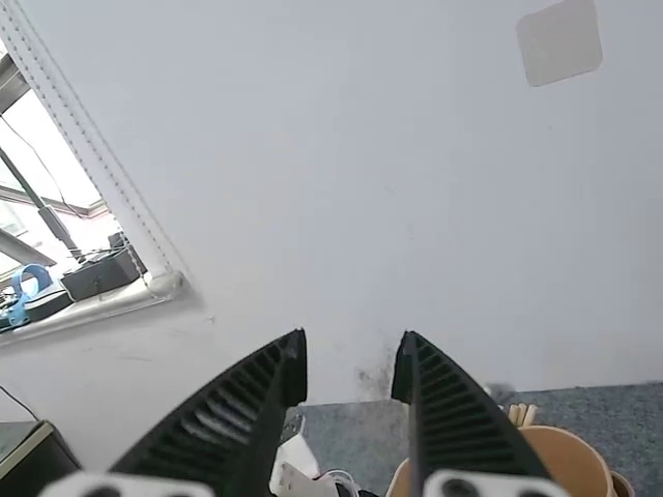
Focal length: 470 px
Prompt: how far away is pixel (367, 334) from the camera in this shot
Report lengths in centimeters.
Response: Its depth is about 60.6 centimeters.

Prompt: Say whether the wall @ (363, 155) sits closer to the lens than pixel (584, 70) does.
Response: No.

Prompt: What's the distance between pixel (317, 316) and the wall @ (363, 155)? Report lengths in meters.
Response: Straight line: 0.237 meters.

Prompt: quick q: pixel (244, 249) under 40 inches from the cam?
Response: Yes.

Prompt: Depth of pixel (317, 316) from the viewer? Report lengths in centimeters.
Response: About 62.1 centimeters from the camera.

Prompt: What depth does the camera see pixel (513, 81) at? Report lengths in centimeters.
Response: 40.4 centimeters or so.

